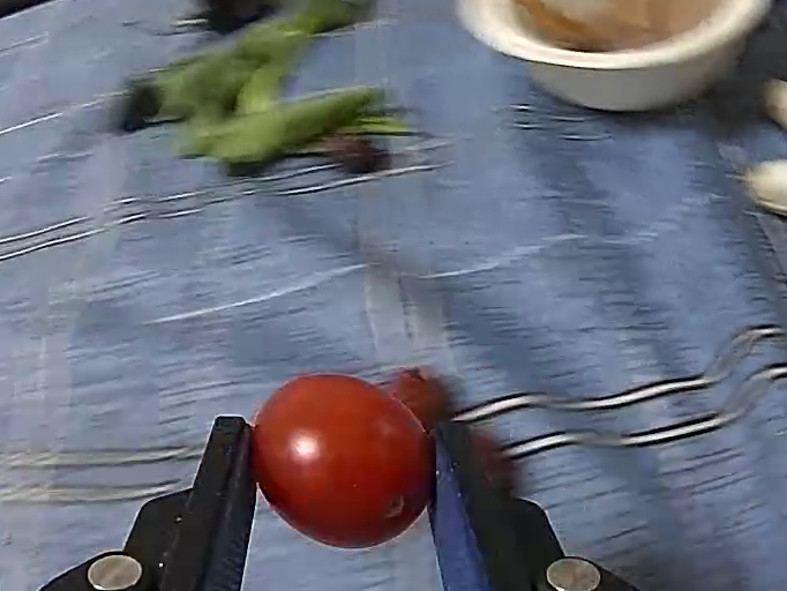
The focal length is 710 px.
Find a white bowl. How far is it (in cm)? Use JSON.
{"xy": [661, 74], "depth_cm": 27.2}
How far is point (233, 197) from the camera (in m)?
0.340
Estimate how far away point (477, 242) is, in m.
0.275
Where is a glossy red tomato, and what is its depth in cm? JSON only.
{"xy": [340, 455], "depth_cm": 10.6}
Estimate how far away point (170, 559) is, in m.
0.080
